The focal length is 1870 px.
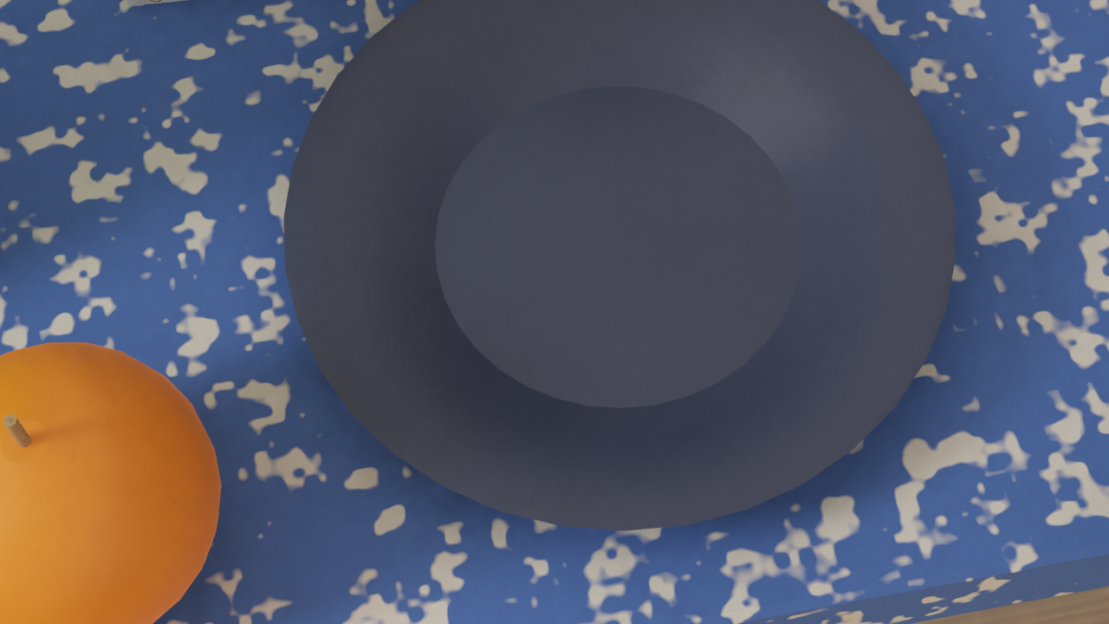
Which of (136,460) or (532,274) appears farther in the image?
(532,274)

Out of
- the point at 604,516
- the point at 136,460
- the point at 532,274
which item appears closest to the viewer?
the point at 136,460

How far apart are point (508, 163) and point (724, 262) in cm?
5.7

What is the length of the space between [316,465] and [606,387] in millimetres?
66

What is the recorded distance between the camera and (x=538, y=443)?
403mm

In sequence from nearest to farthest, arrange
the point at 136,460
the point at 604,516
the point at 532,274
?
the point at 136,460, the point at 604,516, the point at 532,274

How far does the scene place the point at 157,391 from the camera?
0.372 meters

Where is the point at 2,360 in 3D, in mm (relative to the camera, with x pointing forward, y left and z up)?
(371, 109, -10)

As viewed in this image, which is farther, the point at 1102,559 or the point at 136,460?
the point at 1102,559

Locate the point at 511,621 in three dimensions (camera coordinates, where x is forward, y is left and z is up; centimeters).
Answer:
(39.7, 0.9, -6.6)

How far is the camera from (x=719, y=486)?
0.393 m

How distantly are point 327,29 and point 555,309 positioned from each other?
0.099 meters

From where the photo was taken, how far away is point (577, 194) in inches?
17.26

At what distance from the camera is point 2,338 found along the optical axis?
16.90 inches

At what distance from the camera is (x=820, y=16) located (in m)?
0.444

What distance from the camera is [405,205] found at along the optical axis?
17.07 inches

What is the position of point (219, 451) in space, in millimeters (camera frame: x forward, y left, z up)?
(416, 74, -31)

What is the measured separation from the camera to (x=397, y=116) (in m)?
0.440

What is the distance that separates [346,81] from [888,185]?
0.419ft

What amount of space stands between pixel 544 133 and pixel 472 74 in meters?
0.022

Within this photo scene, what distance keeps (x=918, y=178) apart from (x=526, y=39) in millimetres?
99

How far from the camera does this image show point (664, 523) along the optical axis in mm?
388

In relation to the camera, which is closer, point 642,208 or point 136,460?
point 136,460
